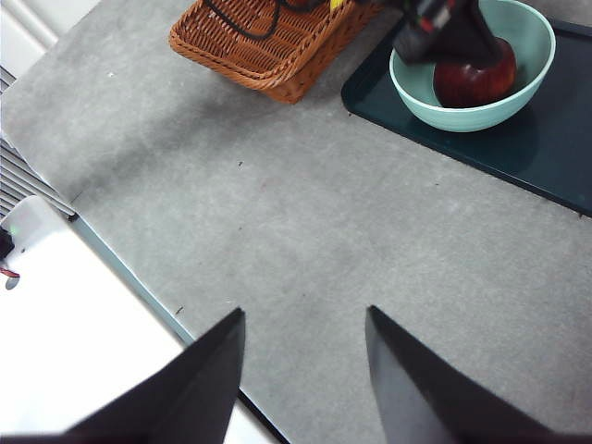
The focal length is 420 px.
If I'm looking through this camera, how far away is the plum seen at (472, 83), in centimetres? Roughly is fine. It's roughly 32 centimetres from the lens.
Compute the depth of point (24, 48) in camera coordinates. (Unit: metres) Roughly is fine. It's roughly 1.29 metres from the lens.
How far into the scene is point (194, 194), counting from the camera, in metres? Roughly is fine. Depth: 0.43 metres.
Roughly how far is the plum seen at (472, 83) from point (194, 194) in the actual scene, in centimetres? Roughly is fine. Roughly 28 centimetres.
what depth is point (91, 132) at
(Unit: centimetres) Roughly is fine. Depth: 55 centimetres.
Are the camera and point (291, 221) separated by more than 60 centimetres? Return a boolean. False
